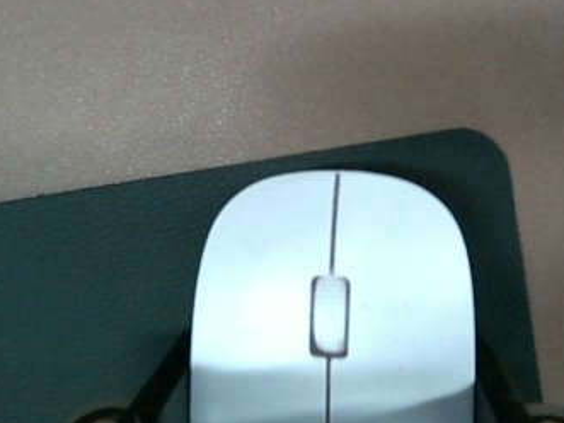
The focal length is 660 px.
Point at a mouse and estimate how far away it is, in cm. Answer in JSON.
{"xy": [334, 341], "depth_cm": 12.9}
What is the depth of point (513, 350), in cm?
14.9
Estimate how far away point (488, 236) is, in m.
0.15
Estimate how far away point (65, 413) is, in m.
0.15
